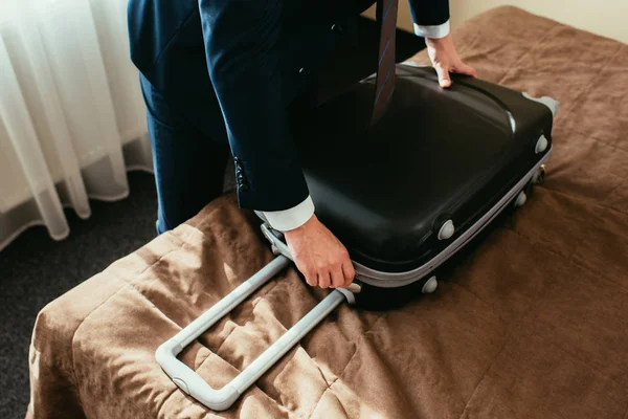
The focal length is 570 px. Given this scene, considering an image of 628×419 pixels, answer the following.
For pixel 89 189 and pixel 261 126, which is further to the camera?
pixel 89 189

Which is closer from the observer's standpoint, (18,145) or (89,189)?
(18,145)

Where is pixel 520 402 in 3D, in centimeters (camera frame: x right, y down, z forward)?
(31, 29, 85)

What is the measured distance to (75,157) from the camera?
173 centimetres

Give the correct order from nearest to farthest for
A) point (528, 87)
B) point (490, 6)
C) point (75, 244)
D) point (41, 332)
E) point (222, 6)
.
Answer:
point (222, 6)
point (41, 332)
point (528, 87)
point (75, 244)
point (490, 6)

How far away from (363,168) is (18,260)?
1260 millimetres

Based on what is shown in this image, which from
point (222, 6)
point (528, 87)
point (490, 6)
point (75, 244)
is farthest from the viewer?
point (490, 6)

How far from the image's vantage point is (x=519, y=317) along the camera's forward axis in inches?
38.2

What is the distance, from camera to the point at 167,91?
99cm

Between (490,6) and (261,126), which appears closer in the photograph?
(261,126)

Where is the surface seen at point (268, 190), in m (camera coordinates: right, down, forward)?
(-0.07, -0.03, 0.85)

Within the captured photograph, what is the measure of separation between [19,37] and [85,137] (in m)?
0.36

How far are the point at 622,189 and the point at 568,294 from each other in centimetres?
36

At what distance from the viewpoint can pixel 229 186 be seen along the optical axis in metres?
1.95

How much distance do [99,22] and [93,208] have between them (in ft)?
1.98

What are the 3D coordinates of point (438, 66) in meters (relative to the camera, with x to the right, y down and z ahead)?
(0.27, -0.32, 1.27)

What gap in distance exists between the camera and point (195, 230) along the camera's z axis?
108 cm

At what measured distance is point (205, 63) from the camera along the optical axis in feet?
3.10

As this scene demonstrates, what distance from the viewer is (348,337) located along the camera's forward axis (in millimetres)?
945

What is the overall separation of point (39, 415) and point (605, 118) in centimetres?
139

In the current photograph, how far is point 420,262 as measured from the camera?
937mm

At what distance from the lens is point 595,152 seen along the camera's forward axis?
4.31ft

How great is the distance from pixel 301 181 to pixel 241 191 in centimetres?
9
